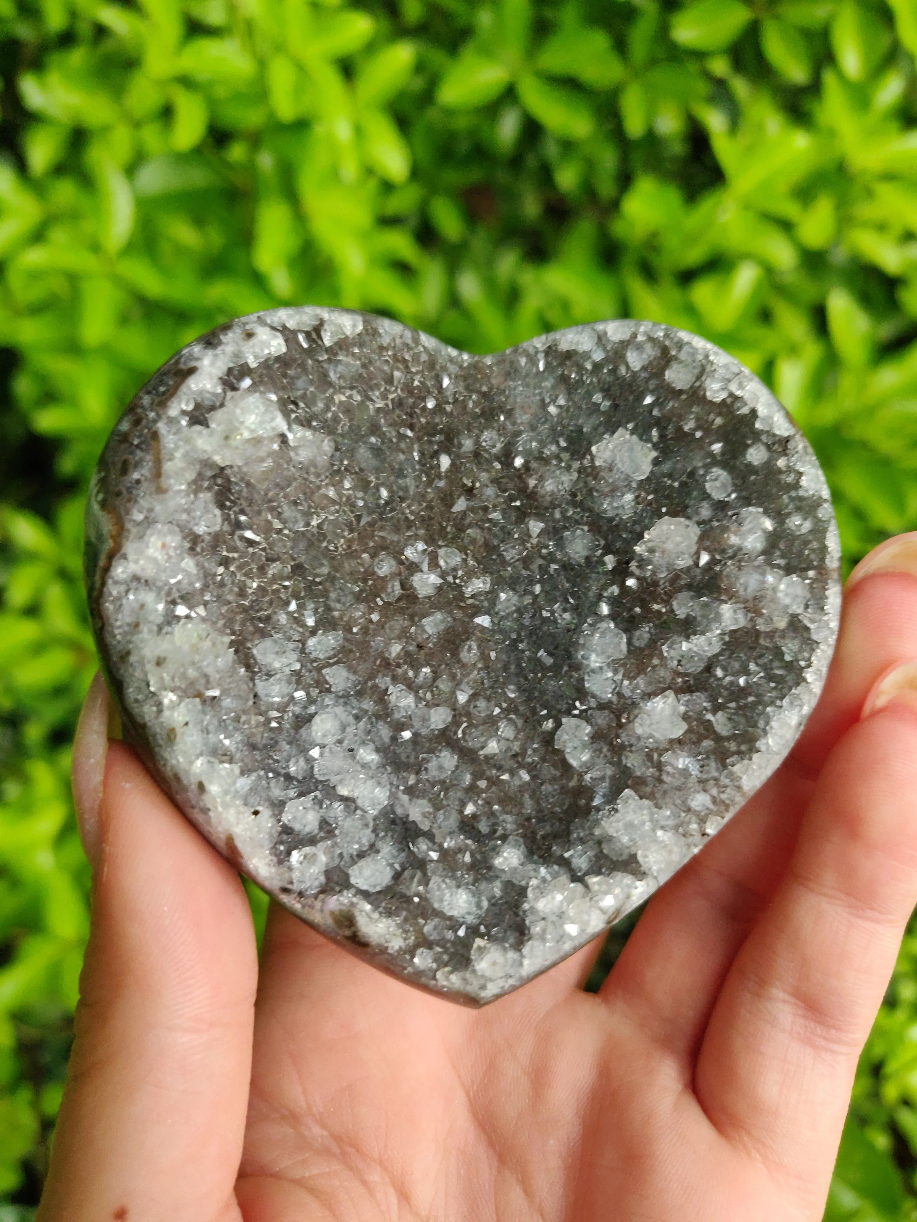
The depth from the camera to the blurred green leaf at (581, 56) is 31 cm.
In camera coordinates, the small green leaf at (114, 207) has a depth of 30 cm.
